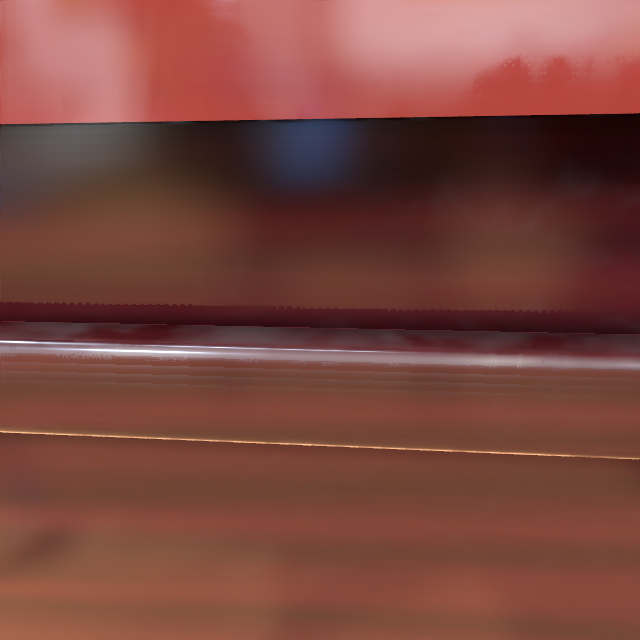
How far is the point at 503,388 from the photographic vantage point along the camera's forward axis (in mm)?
239

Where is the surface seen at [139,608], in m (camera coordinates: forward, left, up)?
(0.343, 0.105, -0.168)

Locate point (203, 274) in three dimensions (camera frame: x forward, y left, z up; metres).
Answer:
(0.268, 0.053, 0.021)

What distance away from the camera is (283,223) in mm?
256

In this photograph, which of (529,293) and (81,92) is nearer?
(81,92)

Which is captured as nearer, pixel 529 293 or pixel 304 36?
pixel 304 36

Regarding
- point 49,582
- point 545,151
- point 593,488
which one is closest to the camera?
point 545,151

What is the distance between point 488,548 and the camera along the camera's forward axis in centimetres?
30.3

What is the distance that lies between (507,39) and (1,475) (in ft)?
1.049

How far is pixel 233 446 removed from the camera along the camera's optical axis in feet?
0.978

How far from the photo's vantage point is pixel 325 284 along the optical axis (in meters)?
0.264

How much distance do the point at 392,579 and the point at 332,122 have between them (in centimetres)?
23.5

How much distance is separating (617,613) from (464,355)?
0.183 m

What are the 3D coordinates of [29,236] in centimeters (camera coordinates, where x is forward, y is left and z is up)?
(27.1, 13.4, 3.8)

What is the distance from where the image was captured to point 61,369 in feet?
0.848

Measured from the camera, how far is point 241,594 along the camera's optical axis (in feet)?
1.087

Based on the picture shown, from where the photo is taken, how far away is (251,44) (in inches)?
6.25

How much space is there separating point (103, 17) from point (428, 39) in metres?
0.088

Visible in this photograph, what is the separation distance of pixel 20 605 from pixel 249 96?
34.0cm

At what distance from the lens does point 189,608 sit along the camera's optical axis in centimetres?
33.9

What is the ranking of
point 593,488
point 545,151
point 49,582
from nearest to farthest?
point 545,151, point 593,488, point 49,582

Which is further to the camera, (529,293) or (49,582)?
(49,582)

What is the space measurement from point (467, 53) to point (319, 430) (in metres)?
0.160
